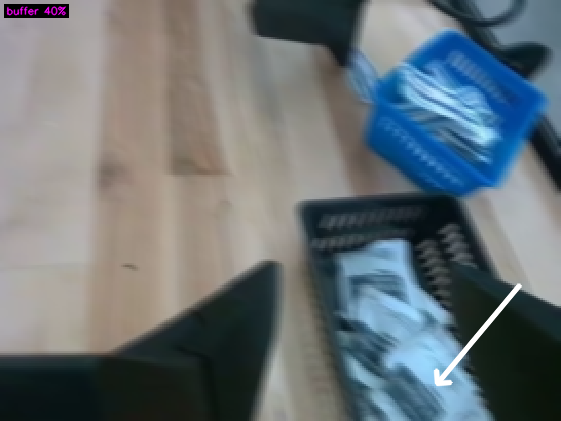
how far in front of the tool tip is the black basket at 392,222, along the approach 13.7 cm
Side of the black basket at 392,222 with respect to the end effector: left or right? right
